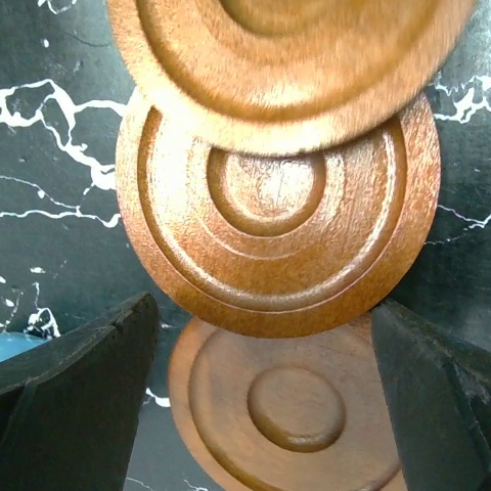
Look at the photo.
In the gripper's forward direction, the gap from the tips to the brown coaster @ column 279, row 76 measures 38 millimetres.
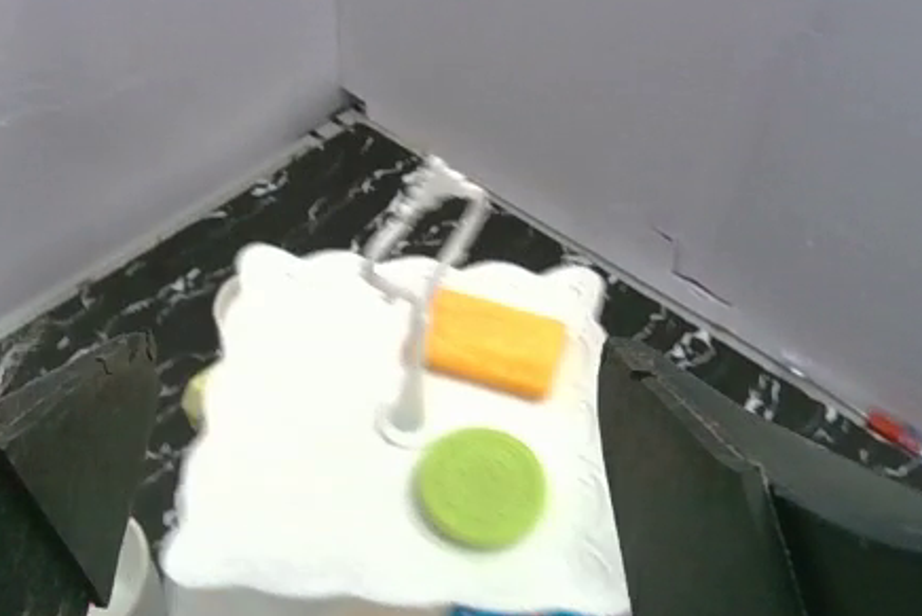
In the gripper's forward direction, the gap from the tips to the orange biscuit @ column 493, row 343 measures 114 millimetres.
